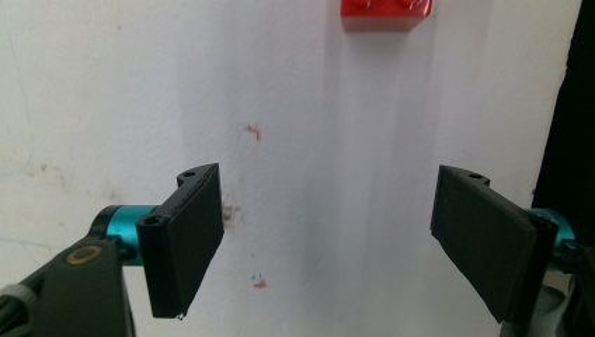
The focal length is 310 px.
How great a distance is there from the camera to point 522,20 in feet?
0.44

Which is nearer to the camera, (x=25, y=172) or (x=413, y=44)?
(x=413, y=44)

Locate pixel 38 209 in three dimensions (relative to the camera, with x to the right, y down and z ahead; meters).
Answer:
(-0.184, 0.029, 0.215)

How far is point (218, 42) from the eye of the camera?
161 mm

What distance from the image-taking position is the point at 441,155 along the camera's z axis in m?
0.15

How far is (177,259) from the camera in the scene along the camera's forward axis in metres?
0.07

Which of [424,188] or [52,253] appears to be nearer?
[424,188]

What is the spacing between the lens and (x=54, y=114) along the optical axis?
0.630ft

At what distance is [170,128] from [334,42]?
0.344 feet

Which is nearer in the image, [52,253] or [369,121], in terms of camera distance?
[369,121]

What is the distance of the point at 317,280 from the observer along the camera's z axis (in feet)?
0.61

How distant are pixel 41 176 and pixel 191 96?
0.13 metres

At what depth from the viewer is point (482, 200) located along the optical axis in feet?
0.26

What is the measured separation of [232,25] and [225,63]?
0.02 meters

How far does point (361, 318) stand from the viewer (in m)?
0.19

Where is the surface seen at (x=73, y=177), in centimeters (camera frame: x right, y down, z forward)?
(-15.0, 0.6, 20.2)

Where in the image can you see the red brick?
(385,14)

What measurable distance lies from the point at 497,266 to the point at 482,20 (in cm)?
11.6
